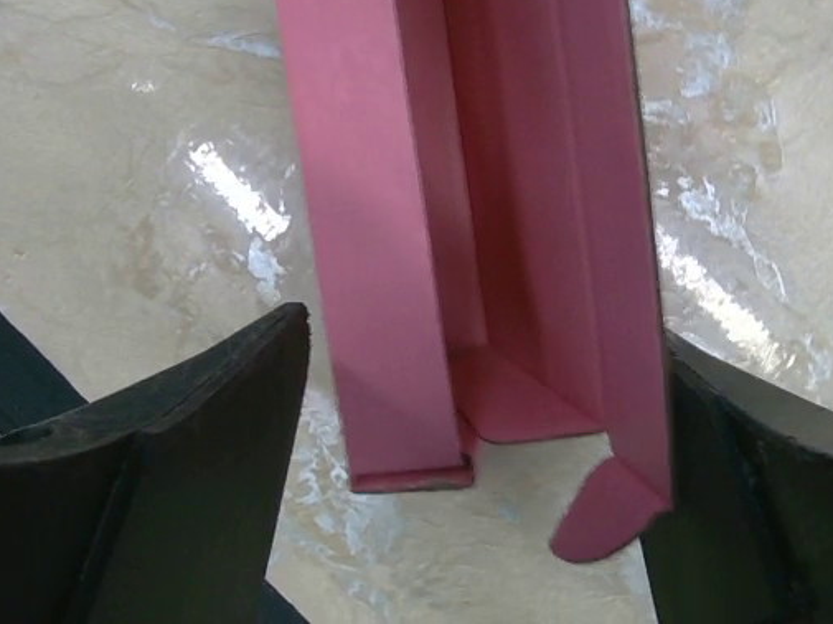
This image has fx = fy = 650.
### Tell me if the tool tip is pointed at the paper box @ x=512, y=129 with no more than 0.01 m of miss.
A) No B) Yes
A

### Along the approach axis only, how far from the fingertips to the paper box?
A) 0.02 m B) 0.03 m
B

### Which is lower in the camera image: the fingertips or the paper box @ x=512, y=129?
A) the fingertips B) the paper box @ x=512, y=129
A

